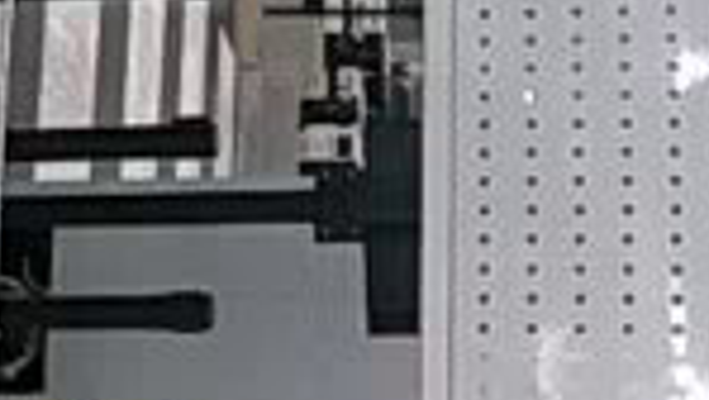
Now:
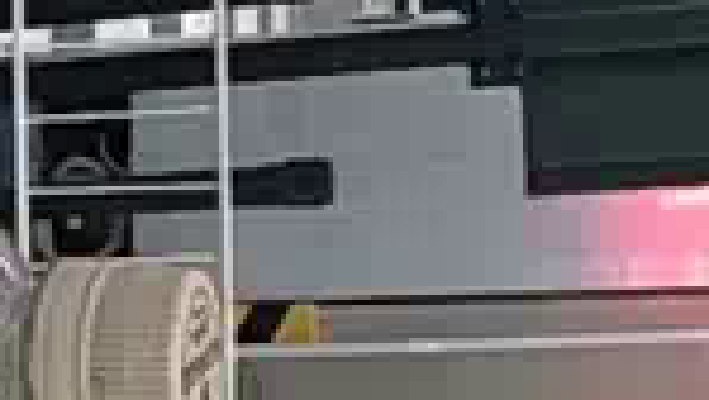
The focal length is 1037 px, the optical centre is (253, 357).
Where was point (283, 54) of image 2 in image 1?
[162, 205]
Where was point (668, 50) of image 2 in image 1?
hidden
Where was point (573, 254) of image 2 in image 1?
hidden
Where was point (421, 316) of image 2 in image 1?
out of view
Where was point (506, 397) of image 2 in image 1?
out of view
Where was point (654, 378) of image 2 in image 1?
out of view
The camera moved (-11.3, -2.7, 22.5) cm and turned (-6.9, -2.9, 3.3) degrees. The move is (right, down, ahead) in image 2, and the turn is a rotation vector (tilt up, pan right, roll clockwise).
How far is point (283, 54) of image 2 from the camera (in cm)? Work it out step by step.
In image 1: (162, 205)
Lens distortion: small
With the camera's turn undone = (162, 205) rotated by (6.9, 2.9, -3.3) degrees = (201, 79)
Shift in x = 201 - 283 = -82 px
Pixels from centre = 201 - 253 = -52 px
Depth = (focal length × move right - pixels from centre × move ahead) / shift = (1037 × (-11.3) - (-52) × 22.5) / (-82) = (-11718.1 - (-1170)) / (-82) = -10548.1 / (-82) = 128.6 cm
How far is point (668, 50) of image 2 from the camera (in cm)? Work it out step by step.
In image 1: hidden, so can't triangulate
Estimated depth ≈ 122.5 cm
